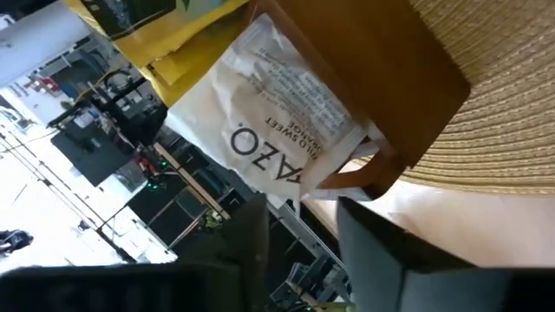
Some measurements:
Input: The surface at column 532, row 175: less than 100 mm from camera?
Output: nope
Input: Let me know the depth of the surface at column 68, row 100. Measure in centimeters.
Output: I'd say 365.5 cm.
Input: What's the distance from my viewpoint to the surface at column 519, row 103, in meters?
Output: I'd say 0.113 m.
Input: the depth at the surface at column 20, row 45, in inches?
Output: Around 132.7 in.
